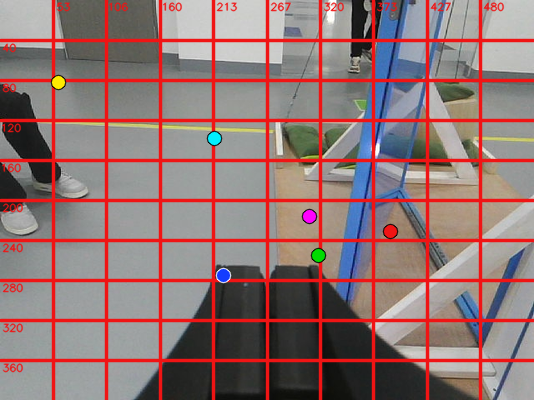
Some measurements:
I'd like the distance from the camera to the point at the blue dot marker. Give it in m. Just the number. 0.11
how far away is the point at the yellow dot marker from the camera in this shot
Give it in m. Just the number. 3.54
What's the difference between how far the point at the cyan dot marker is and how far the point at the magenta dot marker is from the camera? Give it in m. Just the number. 0.77
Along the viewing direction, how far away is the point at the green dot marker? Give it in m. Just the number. 1.59
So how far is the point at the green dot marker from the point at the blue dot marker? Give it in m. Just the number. 1.52
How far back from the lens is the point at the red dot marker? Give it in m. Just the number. 1.75
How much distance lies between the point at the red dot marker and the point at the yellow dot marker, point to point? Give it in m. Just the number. 3.11
